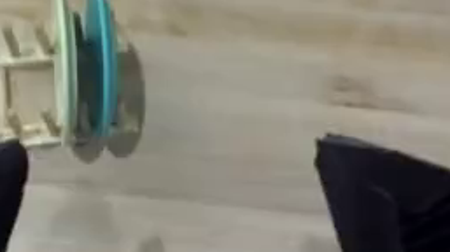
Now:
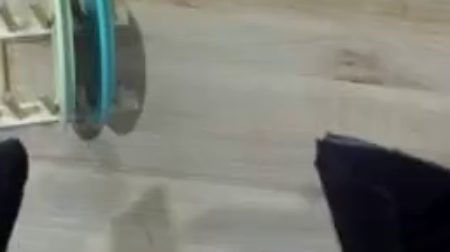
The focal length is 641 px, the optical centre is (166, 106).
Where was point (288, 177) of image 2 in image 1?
[285, 198]
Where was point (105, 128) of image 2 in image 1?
[105, 151]
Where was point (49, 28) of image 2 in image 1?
[52, 53]
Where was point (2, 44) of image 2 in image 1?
[5, 71]
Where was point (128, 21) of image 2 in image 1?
[128, 50]
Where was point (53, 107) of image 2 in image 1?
[54, 128]
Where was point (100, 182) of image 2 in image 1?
[100, 205]
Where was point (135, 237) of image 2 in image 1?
out of view
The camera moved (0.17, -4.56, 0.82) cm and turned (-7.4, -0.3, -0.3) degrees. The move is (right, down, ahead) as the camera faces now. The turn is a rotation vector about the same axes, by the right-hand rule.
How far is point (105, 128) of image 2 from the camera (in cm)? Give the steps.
Match in image 1: (105, 151)
Lens distortion: small
Corrected for the turn = (105, 151) rotated by (7.4, 0.3, 0.3) degrees = (108, 68)
Parallax in y = 68 - 128 = -60 px
Pixels from centre = 68 - 106 = -38 px
Depth = (focal length * move down - pixels from centre * move ahead) / parallax = (641 * (-4.56) - (-38) * 0.82) / (-60) = (-2922.96 - (-31.16)) / (-60) = -2891.8 / (-60) = 48.2 cm
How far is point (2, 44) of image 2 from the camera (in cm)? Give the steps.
Match in image 1: (5, 71)
Lens distortion: small
Corrected for the turn = (5, 71) rotated by (7.4, 0.3, 0.3) degrees = (6, -14)
Parallax in y = -14 - 44 = -58 px
Pixels from centre = -14 - 106 = -120 px
Depth = (focal length * move down - pixels from centre * move ahead) / parallax = (641 * (-4.56) - (-120) * 0.82) / (-58) = (-2922.96 - (-98.4)) / (-58) = -2824.56 / (-58) = 48.7 cm
